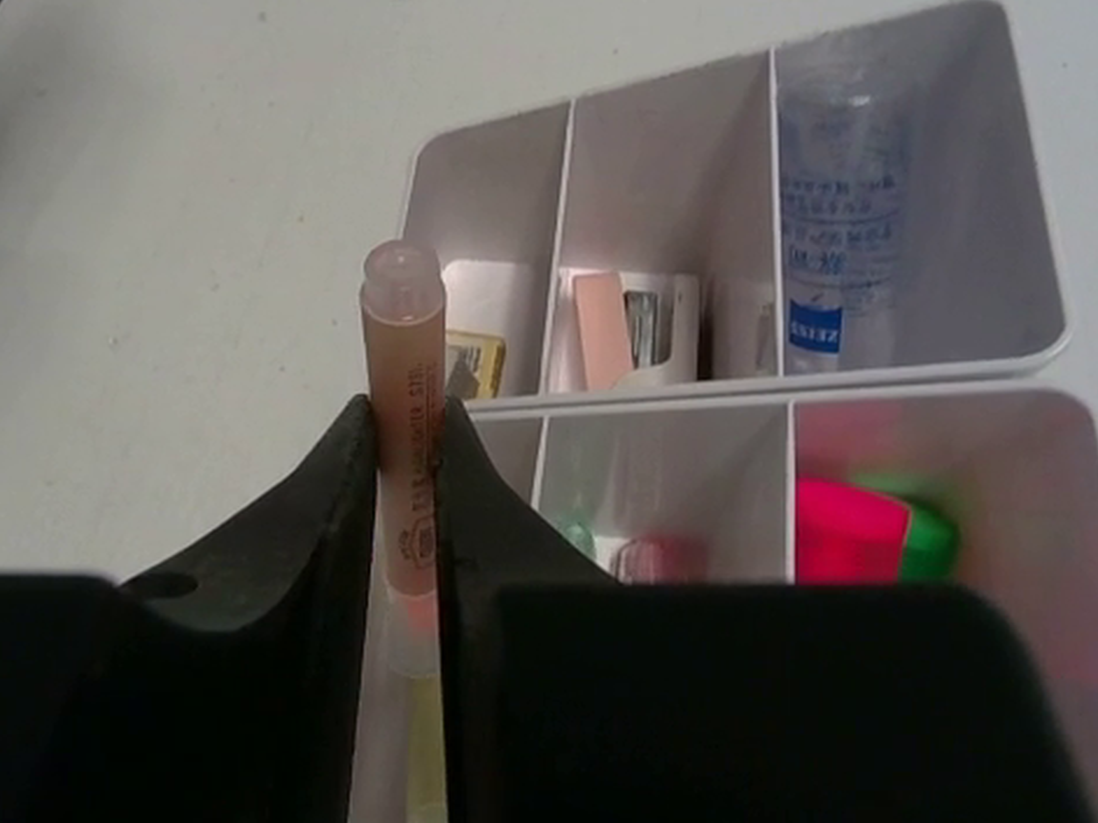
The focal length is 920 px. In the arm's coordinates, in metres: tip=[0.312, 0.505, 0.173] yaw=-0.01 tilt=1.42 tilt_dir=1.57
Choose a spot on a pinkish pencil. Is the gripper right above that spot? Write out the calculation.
Pinkish pencil: pixel (404, 327)
Where the gripper would land: (407, 421)
Error right in the picture ≈ 0.003 m
Error up in the picture ≈ -0.002 m
Picture right, in the arm's axes = (cos(yaw), sin(yaw)) = (cos(-0.01), sin(-0.01)) = (1.000, -0.010)
Picture up, in the arm's axes = (-sin(yaw), cos(yaw)) = (0.010, 1.000)
Move = error right · picture right + error up · picture up = 0.003 · (1.000, -0.010) + (-0.002) · (0.010, 1.000) = (0.003, -0.002) m
Target = tip + move = (0.312, 0.505) + (0.003, -0.002) = (0.315, 0.503) m
Distance to move = √(0.003² + (-0.002)²) = 0.004 m
Lined up (within 0.02 m)? 0.004 < 0.02, so yes
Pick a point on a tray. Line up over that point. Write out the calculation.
Tray: pixel (1005, 362)
Where the gripper would land: (407, 421)
Error right in the picture ≈ 0.109 m
Error up in the picture ≈ 0.018 m
Picture right, in the arm's axes = (cos(yaw), sin(yaw)) = (cos(-0.01), sin(-0.01)) = (1.000, -0.010)
Picture up, in the arm's axes = (-sin(yaw), cos(yaw)) = (0.010, 1.000)
Move = error right · picture right + error up · picture up = 0.109 · (1.000, -0.010) + 0.018 · (0.010, 1.000) = (0.109, 0.017) m
Target = tip + move = (0.312, 0.505) + (0.109, 0.017) = (0.421, 0.522) m
Distance to move = √(0.109² + 0.017²) = 0.110 m
Lined up before the move (within 0.02 m)? 0.110 ≥ 0.02, so no
